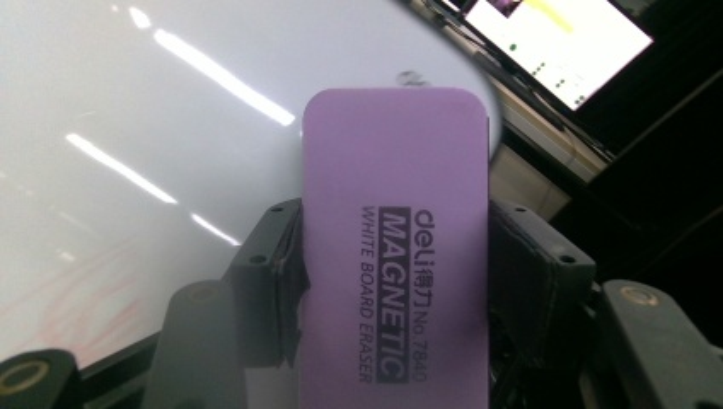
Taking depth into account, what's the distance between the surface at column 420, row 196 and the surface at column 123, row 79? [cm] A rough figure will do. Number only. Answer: 10
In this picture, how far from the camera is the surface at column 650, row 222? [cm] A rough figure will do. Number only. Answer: 98
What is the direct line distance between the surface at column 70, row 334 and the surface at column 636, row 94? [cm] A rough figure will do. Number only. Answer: 190
